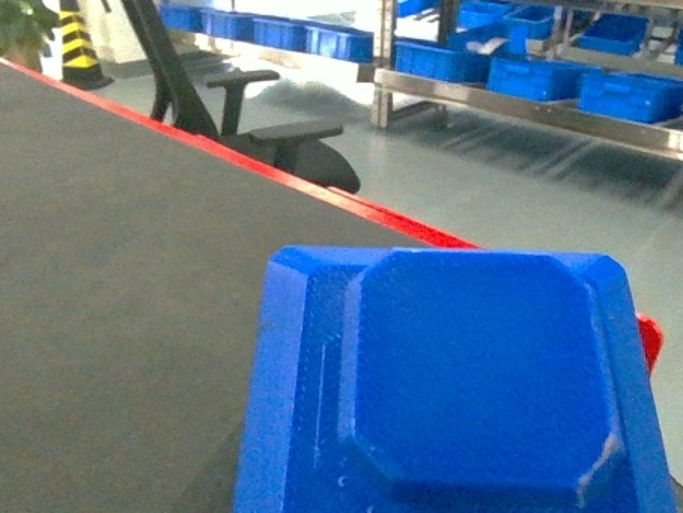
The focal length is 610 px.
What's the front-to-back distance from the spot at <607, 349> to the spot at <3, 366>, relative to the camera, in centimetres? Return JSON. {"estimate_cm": 37.2}
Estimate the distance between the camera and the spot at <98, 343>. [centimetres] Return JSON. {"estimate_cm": 46.2}
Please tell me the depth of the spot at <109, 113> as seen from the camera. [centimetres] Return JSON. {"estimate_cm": 97.7}
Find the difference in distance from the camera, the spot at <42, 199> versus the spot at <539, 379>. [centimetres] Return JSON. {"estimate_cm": 64.1}
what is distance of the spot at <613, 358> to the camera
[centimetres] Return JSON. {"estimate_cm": 6.7}
